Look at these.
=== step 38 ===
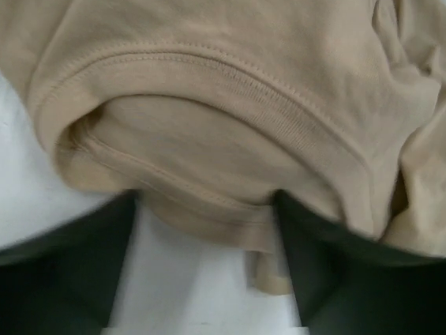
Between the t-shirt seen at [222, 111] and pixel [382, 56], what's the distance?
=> ~66 mm
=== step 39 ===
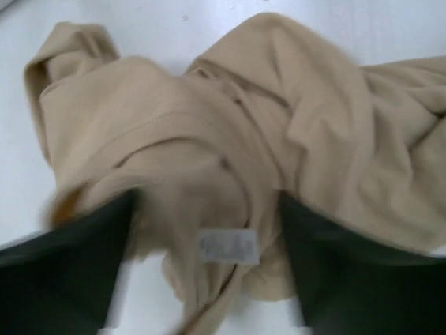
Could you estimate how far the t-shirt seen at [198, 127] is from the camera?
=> 170 mm.
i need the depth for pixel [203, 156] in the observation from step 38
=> Pixel [203, 156] in the observation from step 38 sits about 127 mm away.
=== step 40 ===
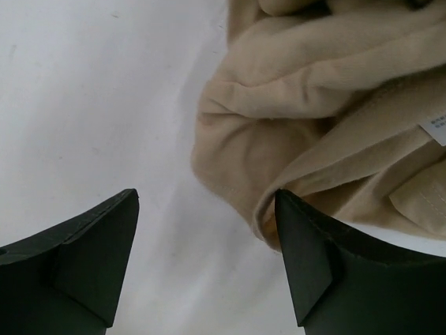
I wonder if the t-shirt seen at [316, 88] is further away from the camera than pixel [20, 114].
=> no
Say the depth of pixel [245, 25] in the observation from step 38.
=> About 112 mm from the camera.
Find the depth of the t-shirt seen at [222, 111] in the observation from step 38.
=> Looks like 119 mm.
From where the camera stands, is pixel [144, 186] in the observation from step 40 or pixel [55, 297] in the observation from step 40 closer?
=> Pixel [55, 297] in the observation from step 40, it seems.
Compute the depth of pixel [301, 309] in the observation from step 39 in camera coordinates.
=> That's 98 mm.
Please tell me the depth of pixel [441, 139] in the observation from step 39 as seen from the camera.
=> Roughly 166 mm from the viewpoint.
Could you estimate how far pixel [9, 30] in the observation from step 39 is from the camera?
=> It's about 298 mm away.
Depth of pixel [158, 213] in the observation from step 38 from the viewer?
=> About 139 mm from the camera.
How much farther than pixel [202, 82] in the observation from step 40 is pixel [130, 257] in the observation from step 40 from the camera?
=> Just about 47 mm.
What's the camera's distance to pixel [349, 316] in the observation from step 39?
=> Pixel [349, 316] in the observation from step 39 sits about 67 mm away.
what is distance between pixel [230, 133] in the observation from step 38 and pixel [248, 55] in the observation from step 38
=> About 30 mm, straight-line.
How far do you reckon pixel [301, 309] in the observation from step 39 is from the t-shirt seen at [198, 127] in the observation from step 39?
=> It's about 105 mm.
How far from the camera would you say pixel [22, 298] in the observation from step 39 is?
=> Approximately 60 mm.
